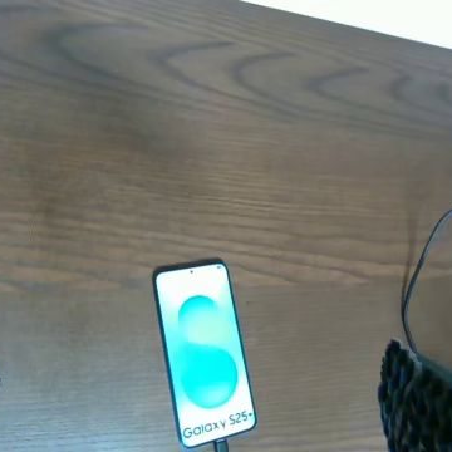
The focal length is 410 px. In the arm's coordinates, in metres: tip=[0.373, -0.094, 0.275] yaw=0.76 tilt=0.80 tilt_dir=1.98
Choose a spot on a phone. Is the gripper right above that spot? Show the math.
Phone: at (206, 363)
Going straight down, the gripper lands at: (80, 352)
Error right in the image ≈ 0.112 m
Error up in the image ≈ -0.010 m
Image right, in the arm's axes = (cos(yaw), sin(yaw)) = (cos(0.76), sin(0.76)) = (0.725, 0.689)
Image up, in the arm's axes = (-sin(yaw), cos(yaw)) = (-0.689, 0.725)
Move = error right × image right + error up × image up = 0.112 × (0.725, 0.689) + (-0.010) × (-0.689, 0.725) = (0.088, 0.070) m
Goal = tip + move = (0.373, -0.094) + (0.088, 0.070) = (0.461, -0.024) m
Length of the move = √(0.088² + 0.070²) = 0.112 m
Lined up (within 0.02 m)? 0.112 ≥ 0.02, so no
